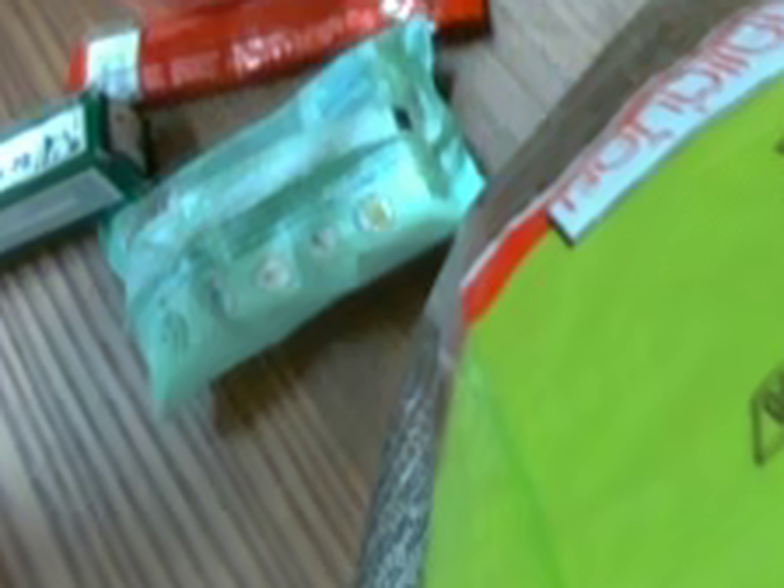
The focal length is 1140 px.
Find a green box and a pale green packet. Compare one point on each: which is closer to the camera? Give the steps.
Green box: pixel (50, 173), depth ≈ 36.7 cm
Pale green packet: pixel (341, 187), depth ≈ 33.0 cm
Depths: 33.0 < 36.7
Closer to the camera: pale green packet
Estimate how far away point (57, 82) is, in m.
0.41
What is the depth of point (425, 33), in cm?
35.9
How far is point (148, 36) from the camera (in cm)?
39.6
